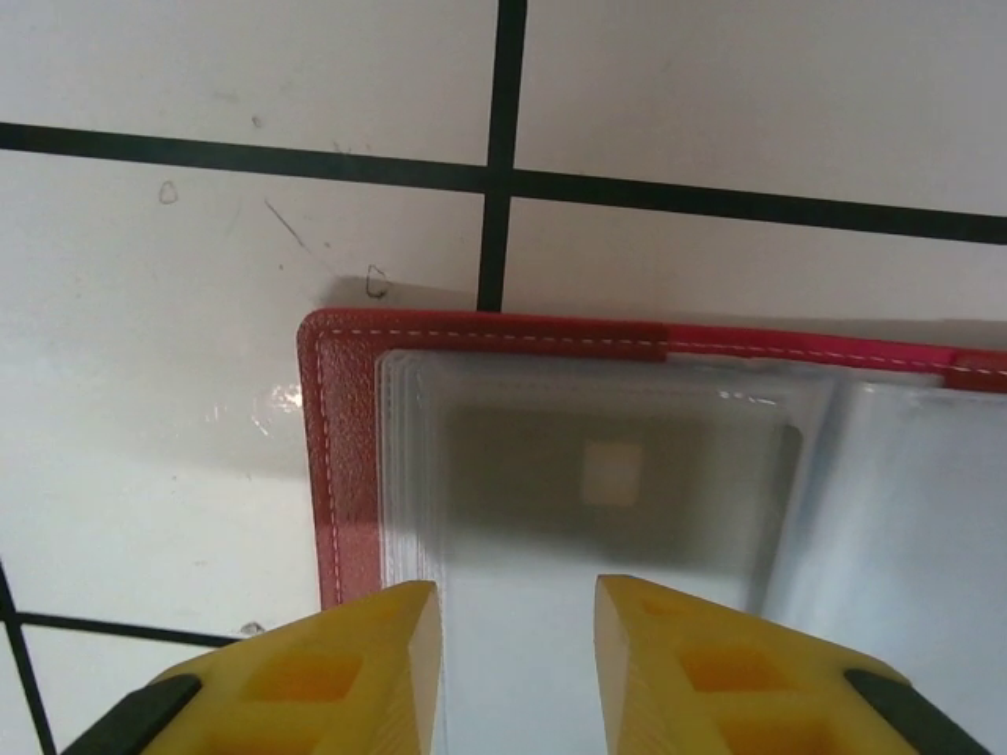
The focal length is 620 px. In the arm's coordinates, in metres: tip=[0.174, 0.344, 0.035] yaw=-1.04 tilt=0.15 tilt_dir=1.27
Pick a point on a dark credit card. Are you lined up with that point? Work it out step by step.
Dark credit card: at (520, 489)
Where the gripper would land: (525, 544)
Offset right in the image: about -0.001 m
Offset up in the image: about 0.011 m
Image right, in the arm's axes = (cos(yaw), sin(yaw)) = (cos(-1.04), sin(-1.04)) = (0.506, -0.862)
Image up, in the arm's axes = (-sin(yaw), cos(yaw)) = (0.862, 0.506)
Move = offset right * image right + offset up * image up = -0.001 * (0.506, -0.862) + 0.011 * (0.862, 0.506) = (0.009, 0.006) m
Target = tip + move = (0.174, 0.344) + (0.009, 0.006) = (0.183, 0.350) m
Length of the move = sqrt(0.009^2 + 0.006^2) = 0.011 m
Lined up (within 0.02 m)? 0.011 < 0.02, so yes
